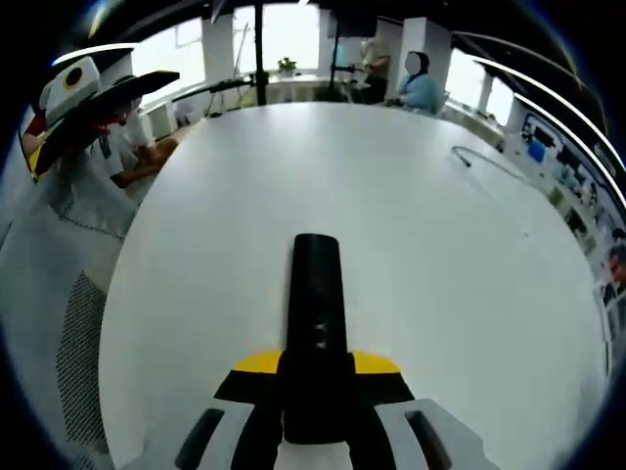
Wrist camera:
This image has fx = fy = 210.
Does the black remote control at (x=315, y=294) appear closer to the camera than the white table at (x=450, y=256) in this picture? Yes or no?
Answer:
yes
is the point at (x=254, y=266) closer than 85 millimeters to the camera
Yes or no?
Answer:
no
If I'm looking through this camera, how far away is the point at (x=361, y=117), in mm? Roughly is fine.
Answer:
approx. 476 millimeters
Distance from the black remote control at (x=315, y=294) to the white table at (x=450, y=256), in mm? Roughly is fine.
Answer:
approx. 151 millimeters
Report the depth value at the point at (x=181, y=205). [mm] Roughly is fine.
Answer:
approx. 217 millimeters
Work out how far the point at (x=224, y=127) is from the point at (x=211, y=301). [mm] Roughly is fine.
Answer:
approx. 447 millimeters
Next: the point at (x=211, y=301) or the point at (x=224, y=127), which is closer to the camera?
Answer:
the point at (x=211, y=301)
